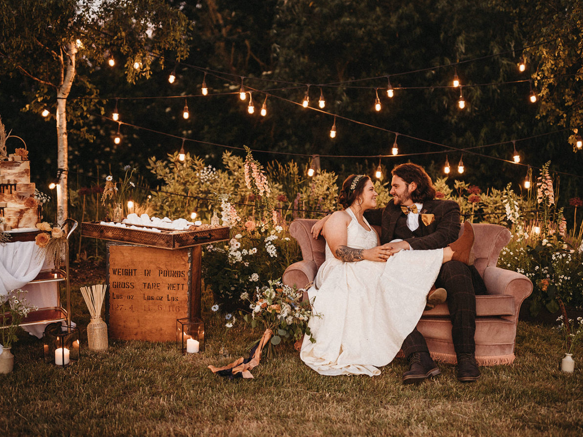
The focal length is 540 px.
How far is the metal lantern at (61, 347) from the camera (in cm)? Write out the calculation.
Endpoints: (61, 322), (61, 366)
Real size ≈ 29.7 cm
Size in the image = 366 − 322 = 44 px
Depth = focal length × real size ÷ size in the image = 540 × 29.7 ÷ 44 = 364.5 cm
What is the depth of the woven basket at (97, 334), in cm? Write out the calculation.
Endpoints: (96, 318), (98, 351)
Real size ≈ 23.6 cm
Size in the image = √((98 − 96)² + (351 − 318)²) = 33 px
Depth = focal length × real size ÷ size in the image = 540 × 23.6 ÷ 33 = 386.2 cm
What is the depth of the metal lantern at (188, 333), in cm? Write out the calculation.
Endpoints: (185, 317), (185, 353)
Real size ≈ 26.0 cm
Size in the image = 353 − 317 = 36 px
Depth = focal length × real size ÷ size in the image = 540 × 26.0 ÷ 36 = 390.0 cm
